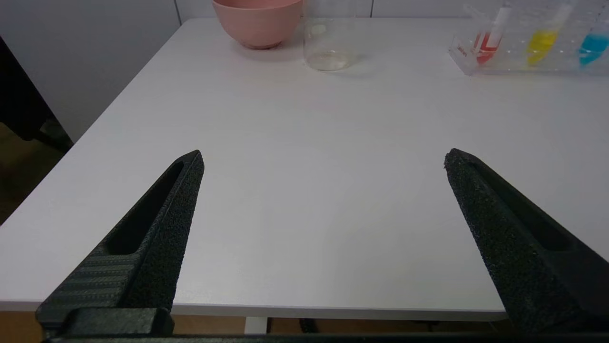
**Question:** depth from camera for the table at (305, 143)
Answer 'null' if you can't see it.
**Answer:** 338 millimetres.

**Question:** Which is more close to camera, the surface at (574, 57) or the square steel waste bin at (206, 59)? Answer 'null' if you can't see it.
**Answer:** null

